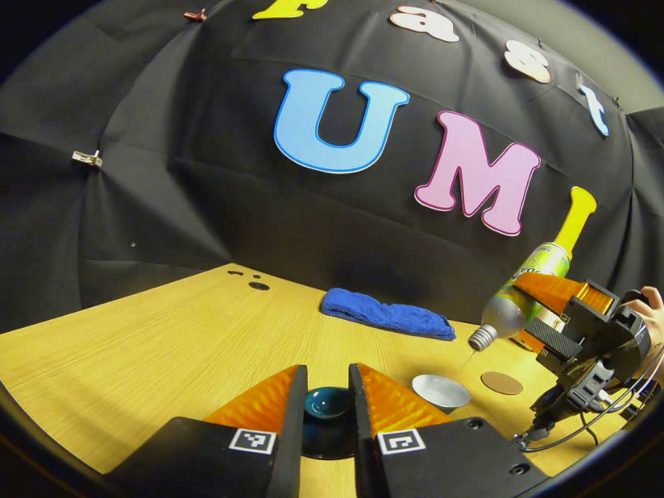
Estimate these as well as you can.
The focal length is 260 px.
> Do you think point (424, 378) or point (315, 56) is closer to the camera? Answer in a sentence.
Of point (424, 378) and point (315, 56), the camera is closer to point (424, 378).
> Tell me how far it is between point (234, 201) and point (315, 56). Measure in inches. Answer in a sentence.
The segment joining point (234, 201) and point (315, 56) has a length of 22 inches.
> Check: point (234, 201) nearer than 10 inches to camera?
No
> What's the z-distance of point (259, 321) from the camera? Measure in inches. Answer in a sentence.
Looking through the camera, point (259, 321) is about 18 inches away.
> How far is point (163, 120) from where the picture was taken? Measure in inches. Answer in a sentence.
From where the picture was taken, point (163, 120) is about 21 inches away.
> What depth would a depth sensor at the camera report for point (329, 194)? Measure in inches. Answer in a sentence.
Point (329, 194) sits 27 inches from the camera.
> how far away is point (417, 375) from the camera in this shot
Measure in inches. Answer in a sentence.
From the lens, point (417, 375) is about 15 inches away.
> Point (417, 375) to point (259, 321), how far? Measure in inches. Answer in a sentence.
The Euclidean distance from point (417, 375) to point (259, 321) measures 12 inches.
